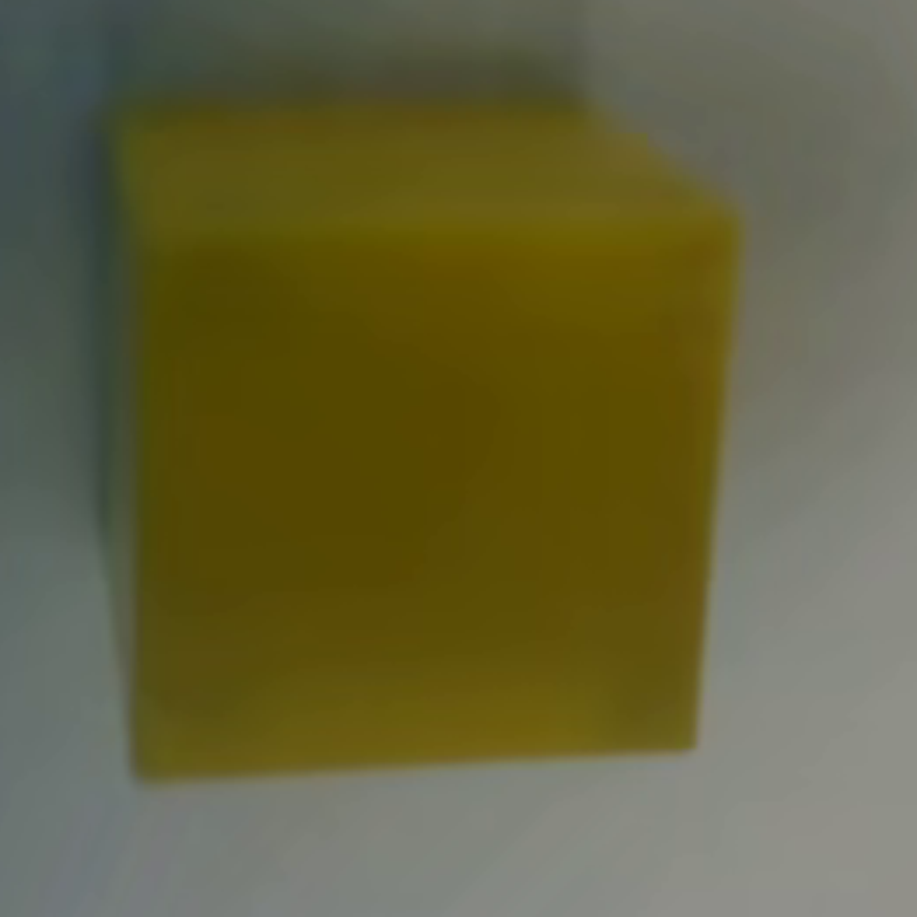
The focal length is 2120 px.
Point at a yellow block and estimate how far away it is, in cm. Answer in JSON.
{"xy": [428, 355], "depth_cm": 14.5}
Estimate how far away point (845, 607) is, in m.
0.191
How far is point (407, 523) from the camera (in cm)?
14.8
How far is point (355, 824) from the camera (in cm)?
19.3
